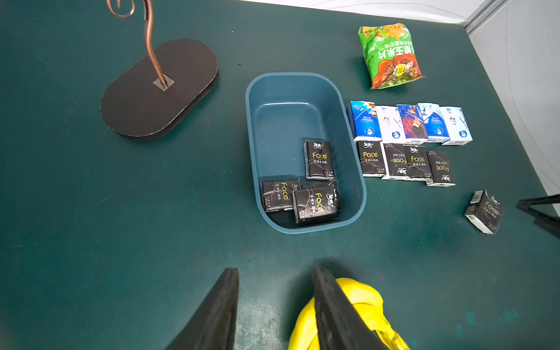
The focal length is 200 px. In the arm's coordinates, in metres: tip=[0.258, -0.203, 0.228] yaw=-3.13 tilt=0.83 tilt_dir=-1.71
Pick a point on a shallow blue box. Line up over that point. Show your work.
Shallow blue box: at (285, 127)
Where the gripper would land: (254, 257)
Offset right in the picture ≈ 0.047 m
Offset up in the picture ≈ 0.208 m
Picture right, in the arm's axes = (cos(yaw), sin(yaw)) = (cos(-3.13), sin(-3.13)) = (-1.000, -0.012)
Picture up, in the arm's axes = (-sin(yaw), cos(yaw)) = (0.012, -1.000)
Move = offset right × picture right + offset up × picture up = 0.047 × (-1.000, -0.012) + 0.208 × (0.012, -1.000) = (-0.045, -0.209) m
Goal = tip + move = (0.258, -0.203) + (-0.045, -0.209) = (0.213, -0.412) m
Length of the move = √((-0.045)² + (-0.209)²) = 0.214 m
Already lined up (within 0.02 m)? 0.214 ≥ 0.02, so no
